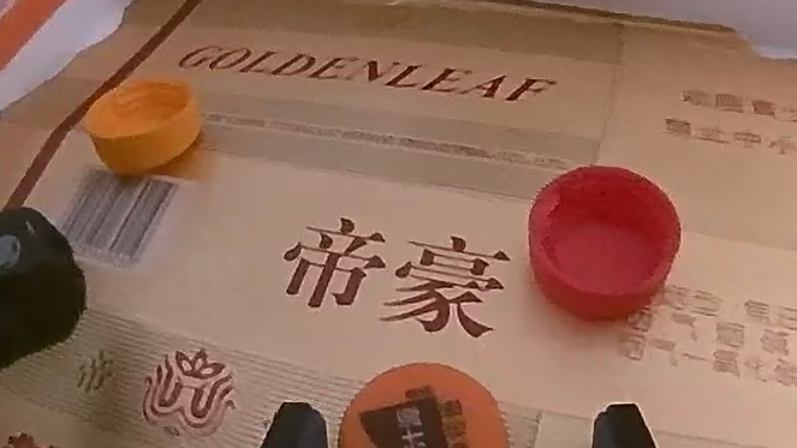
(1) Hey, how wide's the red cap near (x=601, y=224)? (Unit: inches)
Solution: 1 inch.
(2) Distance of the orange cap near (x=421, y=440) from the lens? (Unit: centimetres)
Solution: 12 centimetres.
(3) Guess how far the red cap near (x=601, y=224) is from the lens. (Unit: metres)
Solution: 0.15 metres.
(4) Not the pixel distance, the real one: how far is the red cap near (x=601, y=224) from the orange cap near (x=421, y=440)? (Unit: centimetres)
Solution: 6 centimetres.
